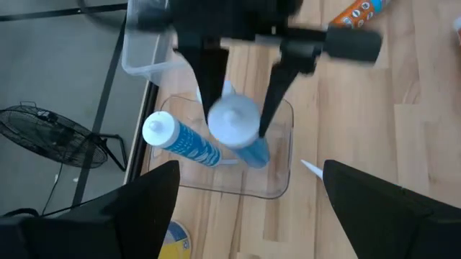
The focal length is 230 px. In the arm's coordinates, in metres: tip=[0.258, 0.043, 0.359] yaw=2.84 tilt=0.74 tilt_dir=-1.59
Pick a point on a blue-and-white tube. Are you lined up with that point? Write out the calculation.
Blue-and-white tube: pixel (238, 129)
Spot straight below the gripper: (288, 207)
Offset right in the picture ~ -0.026 m
Offset up in the picture ~ 0.053 m
Picture right, in the arm's axes = (cos(yaw), sin(yaw)) = (cos(2.84), sin(2.84)) = (-0.955, 0.297)
Picture up, in the arm's axes = (-sin(yaw), cos(yaw)) = (-0.297, -0.955)
Move = offset right * picture right + offset up * picture up = -0.026 * (-0.955, 0.297) + 0.053 * (-0.297, -0.955) = (0.009, -0.058) m
Target = tip + move = (0.258, 0.043) + (0.009, -0.058) = (0.267, -0.015) m
Length of the move = sqrt(0.009**2 + (-0.058)**2) = 0.059 m
Lined up (within 0.02 m)? 0.059 >= 0.02, so no
